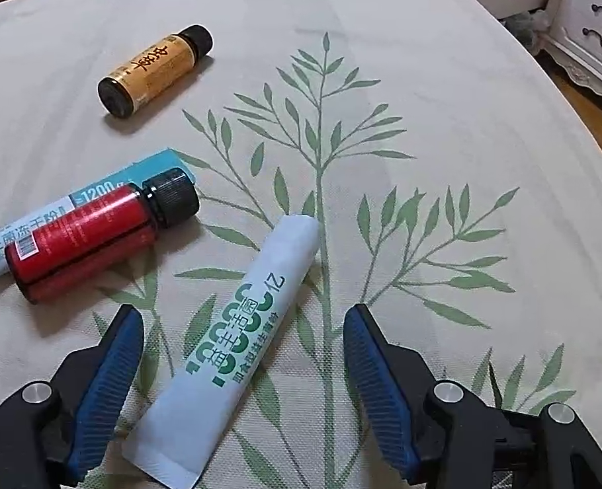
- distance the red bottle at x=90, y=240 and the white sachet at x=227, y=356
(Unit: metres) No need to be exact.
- roughly 0.06 m
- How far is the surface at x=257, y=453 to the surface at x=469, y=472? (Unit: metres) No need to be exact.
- roughly 0.07 m
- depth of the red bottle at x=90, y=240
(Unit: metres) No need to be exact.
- roughly 0.12 m
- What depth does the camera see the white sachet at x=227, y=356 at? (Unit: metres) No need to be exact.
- roughly 0.11 m
